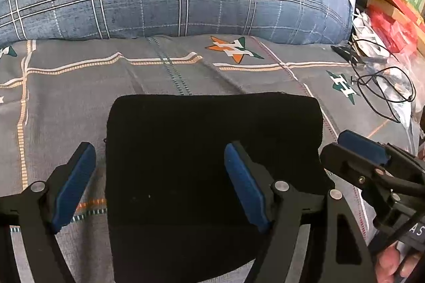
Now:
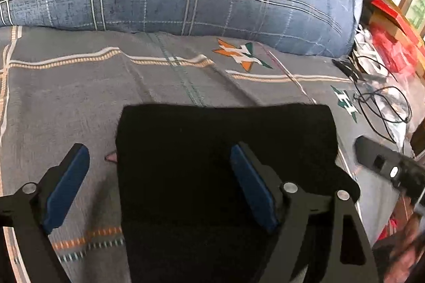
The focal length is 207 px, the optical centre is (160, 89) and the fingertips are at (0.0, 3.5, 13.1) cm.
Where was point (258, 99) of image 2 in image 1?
[241, 87]
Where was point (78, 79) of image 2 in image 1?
[88, 80]
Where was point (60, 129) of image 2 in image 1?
[74, 121]
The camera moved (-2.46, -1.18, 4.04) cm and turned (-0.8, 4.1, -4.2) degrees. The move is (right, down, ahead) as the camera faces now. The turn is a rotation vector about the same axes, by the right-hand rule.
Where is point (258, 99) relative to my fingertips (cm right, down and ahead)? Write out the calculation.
Match in image 1: (241, 87)
Lens distortion: too large to triangulate
Depth by eye: about 25.0 cm
Right of the camera: about 12.8 cm
Down from the camera: about 1.4 cm
From the fingertips = (right, down, depth) - fingertips = (12.8, 1.4, 25.0) - (0.0, 3.5, 13.1) = (12.8, -2.1, 11.9) cm
Would closing now pinch that exact spot? no
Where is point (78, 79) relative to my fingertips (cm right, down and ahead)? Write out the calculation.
Match in image 1: (88, 80)
Lens distortion: small
With the camera's turn undone = (88, 80) rotated by (0.8, -4.1, 4.2) degrees = (72, 71)
Disparity in y = 71 - 79 = -8 px, too small to triangulate
Depth by eye: about 21.8 cm
Right of the camera: about -9.2 cm
Down from the camera: about -1.1 cm
From the fingertips = (right, down, depth) - fingertips = (-9.2, -1.1, 21.8) - (0.0, 3.5, 13.1) = (-9.2, -4.6, 8.7) cm
Would closing now pinch that exact spot? no
